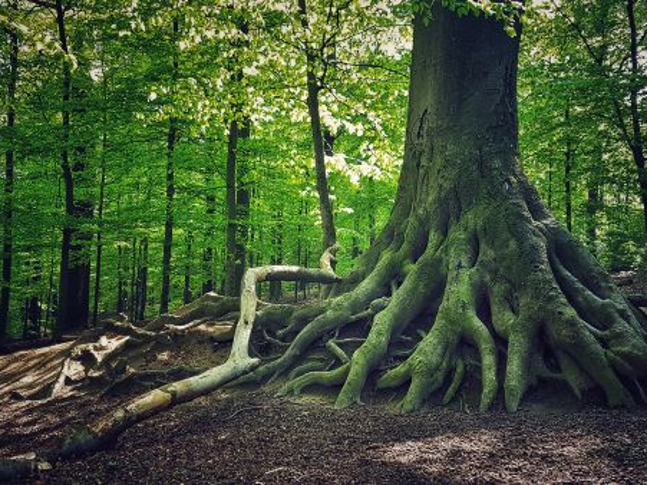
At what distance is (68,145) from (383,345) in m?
9.78

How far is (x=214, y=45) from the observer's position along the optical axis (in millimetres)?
8013

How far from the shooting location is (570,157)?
1539cm

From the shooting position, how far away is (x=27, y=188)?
53.1 ft

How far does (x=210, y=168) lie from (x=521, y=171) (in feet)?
35.5

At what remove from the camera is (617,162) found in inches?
415

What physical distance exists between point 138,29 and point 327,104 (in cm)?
395

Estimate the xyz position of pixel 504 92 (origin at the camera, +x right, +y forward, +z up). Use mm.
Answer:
(2408, 5802, 1992)

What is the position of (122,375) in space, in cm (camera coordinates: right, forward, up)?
(-271, 613, -179)

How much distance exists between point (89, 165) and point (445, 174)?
11.2 metres

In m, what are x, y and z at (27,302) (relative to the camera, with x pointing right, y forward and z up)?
(-14.77, 22.91, -2.98)

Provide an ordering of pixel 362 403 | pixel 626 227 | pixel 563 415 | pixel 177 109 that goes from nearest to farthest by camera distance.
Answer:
pixel 563 415
pixel 362 403
pixel 177 109
pixel 626 227

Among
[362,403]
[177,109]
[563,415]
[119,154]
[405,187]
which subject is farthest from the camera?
[119,154]

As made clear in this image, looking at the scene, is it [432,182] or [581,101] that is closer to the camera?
[432,182]

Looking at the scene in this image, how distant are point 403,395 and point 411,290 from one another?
1325mm

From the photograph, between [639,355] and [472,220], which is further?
[472,220]

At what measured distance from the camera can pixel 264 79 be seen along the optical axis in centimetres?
879

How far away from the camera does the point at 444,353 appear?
455 centimetres

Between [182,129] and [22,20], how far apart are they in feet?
13.8

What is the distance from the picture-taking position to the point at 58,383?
20.6 feet

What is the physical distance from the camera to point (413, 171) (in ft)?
21.1

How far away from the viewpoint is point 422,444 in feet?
10.6
